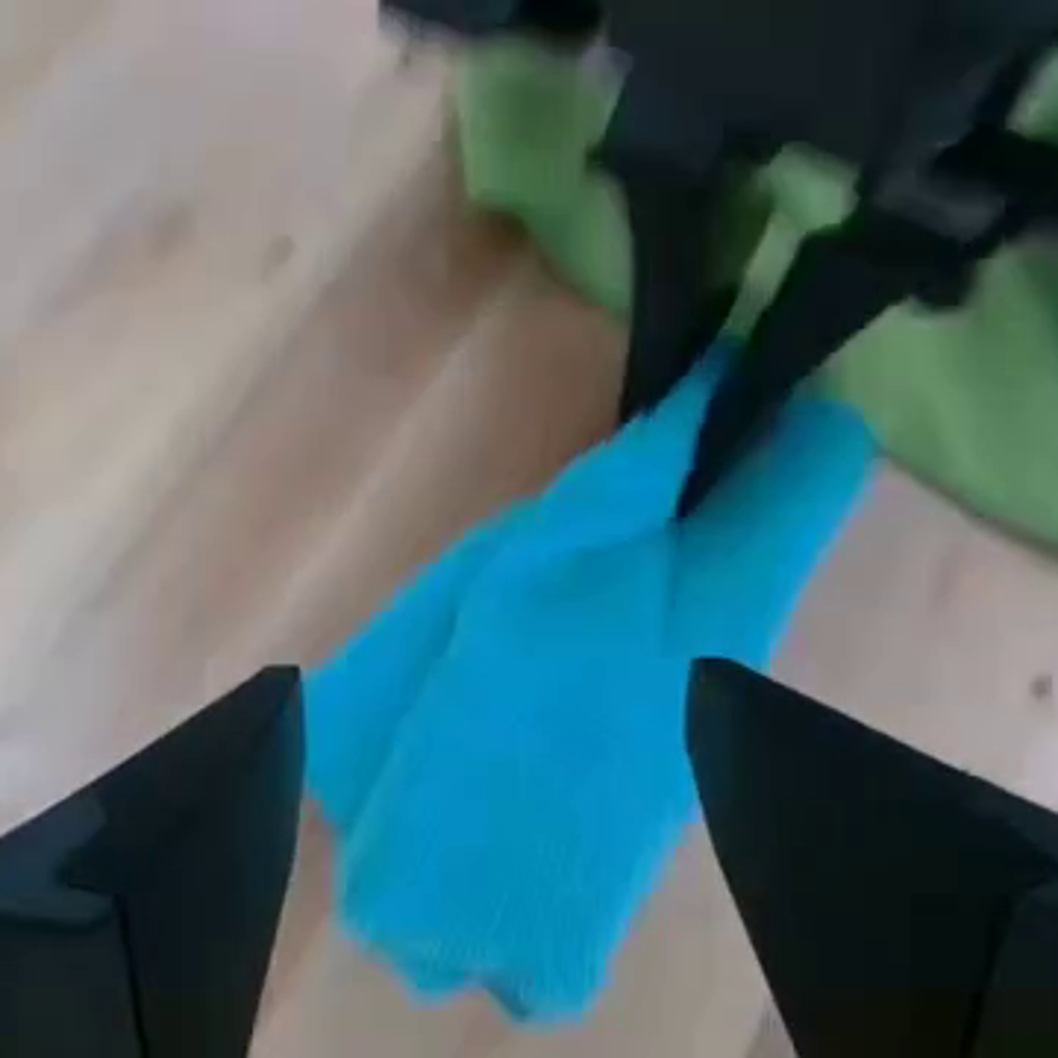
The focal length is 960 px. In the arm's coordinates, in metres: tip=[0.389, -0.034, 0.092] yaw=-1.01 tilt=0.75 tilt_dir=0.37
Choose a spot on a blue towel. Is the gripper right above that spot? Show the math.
Blue towel: at (501, 780)
Spot straight below the gripper: (389, 787)
Error right in the picture ≈ 0.022 m
Error up in the picture ≈ 0.001 m
Picture right, in the arm's axes = (cos(yaw), sin(yaw)) = (cos(-1.01), sin(-1.01)) = (0.532, -0.847)
Picture up, in the arm's axes = (-sin(yaw), cos(yaw)) = (0.847, 0.532)
Move = error right · picture right + error up · picture up = 0.022 · (0.532, -0.847) + 0.001 · (0.847, 0.532) = (0.013, -0.018) m
Target = tip + move = (0.389, -0.034) + (0.013, -0.018) = (0.402, -0.052) m
Length of the move = √(0.013² + (-0.018)²) = 0.022 m
Lined up (within 0.02 m)? 0.022 ≥ 0.02, so no
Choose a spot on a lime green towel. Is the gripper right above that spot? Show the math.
Lime green towel: at (1030, 395)
Spot straight below the gripper: (389, 787)
Error right in the picture ≈ 0.179 m
Error up in the picture ≈ 0.108 m
Picture right, in the arm's axes = (cos(yaw), sin(yaw)) = (cos(-1.01), sin(-1.01)) = (0.532, -0.847)
Picture up, in the arm's axes = (-sin(yaw), cos(yaw)) = (0.847, 0.532)
Move = error right · picture right + error up · picture up = 0.179 · (0.532, -0.847) + 0.108 · (0.847, 0.532) = (0.187, -0.094) m
Target = tip + move = (0.389, -0.034) + (0.187, -0.094) = (0.576, -0.128) m
Length of the move = √(0.187² + (-0.094)²) = 0.209 m
Lined up (within 0.02 m)? 0.209 ≥ 0.02, so no
